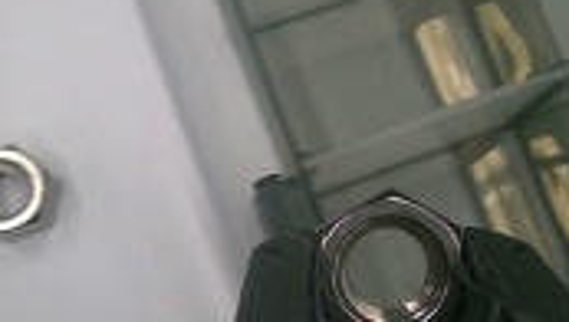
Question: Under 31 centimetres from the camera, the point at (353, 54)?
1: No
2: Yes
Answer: 2

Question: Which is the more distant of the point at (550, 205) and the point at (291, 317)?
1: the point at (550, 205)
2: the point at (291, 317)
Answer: 1

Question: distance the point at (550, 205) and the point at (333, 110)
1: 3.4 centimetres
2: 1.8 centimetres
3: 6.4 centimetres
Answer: 3

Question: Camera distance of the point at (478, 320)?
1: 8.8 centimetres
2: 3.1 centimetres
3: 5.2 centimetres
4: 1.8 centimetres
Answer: 1

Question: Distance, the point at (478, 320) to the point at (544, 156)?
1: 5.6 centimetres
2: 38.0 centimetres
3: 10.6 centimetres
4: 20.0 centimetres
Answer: 3

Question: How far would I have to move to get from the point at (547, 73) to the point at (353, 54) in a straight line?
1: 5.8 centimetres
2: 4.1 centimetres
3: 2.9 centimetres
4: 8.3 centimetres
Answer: 1

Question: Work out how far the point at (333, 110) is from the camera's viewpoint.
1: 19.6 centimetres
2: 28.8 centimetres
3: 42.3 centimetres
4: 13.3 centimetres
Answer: 1

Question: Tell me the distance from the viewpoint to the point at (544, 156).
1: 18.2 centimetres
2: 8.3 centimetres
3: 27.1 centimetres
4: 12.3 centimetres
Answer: 1

